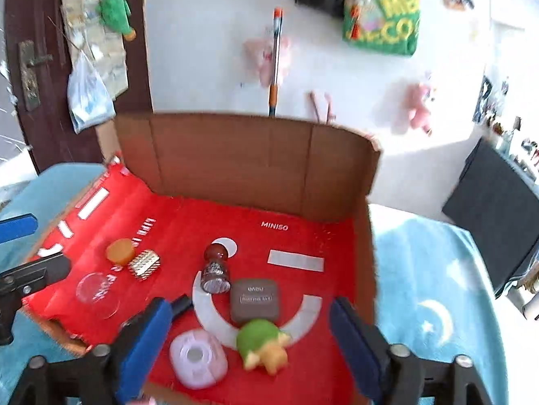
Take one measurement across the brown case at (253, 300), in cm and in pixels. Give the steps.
Physical span ≈ 4.8 cm
Edges: (229, 302), (279, 299)
Span in pixels = √((279 − 229)² + (302 − 299)²) = 50 px
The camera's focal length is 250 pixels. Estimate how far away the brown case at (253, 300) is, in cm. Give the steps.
Depth = focal length × physical span ÷ span in pixels = 250 × 4.8 ÷ 50 = 24.0 cm
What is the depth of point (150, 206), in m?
0.366
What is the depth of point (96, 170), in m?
0.467
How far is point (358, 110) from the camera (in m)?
1.008
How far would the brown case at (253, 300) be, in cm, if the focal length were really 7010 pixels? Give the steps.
Depth = focal length × physical span ÷ span in pixels = 7010 × 4.8 ÷ 50 = 673.0 cm
